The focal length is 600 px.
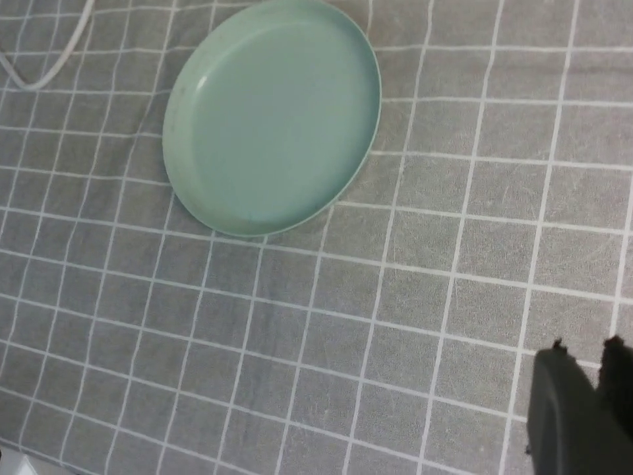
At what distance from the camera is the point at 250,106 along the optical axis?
0.488 meters

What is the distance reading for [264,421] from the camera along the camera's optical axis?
42.9 cm

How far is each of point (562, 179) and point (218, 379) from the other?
282 mm

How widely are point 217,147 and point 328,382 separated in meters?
0.212

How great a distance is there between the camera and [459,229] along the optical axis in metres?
0.394

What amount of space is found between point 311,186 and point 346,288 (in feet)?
0.274

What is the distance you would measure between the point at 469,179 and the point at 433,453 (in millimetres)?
179

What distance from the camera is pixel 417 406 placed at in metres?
0.382

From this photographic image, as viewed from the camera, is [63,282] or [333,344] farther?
[63,282]

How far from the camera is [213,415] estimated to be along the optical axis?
1.471 feet

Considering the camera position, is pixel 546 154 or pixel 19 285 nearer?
pixel 546 154

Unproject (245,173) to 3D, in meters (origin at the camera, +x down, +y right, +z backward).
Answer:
(-0.051, -0.056, -0.478)

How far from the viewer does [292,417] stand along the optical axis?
420mm

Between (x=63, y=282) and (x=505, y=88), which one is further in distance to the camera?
(x=63, y=282)

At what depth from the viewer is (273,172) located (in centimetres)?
46.7

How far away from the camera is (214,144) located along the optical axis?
19.58 inches

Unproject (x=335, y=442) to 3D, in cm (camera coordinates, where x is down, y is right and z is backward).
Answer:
(13.8, 1.3, -40.2)

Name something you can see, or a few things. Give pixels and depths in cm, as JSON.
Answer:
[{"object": "plate", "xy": [274, 119], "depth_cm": 47.6}]
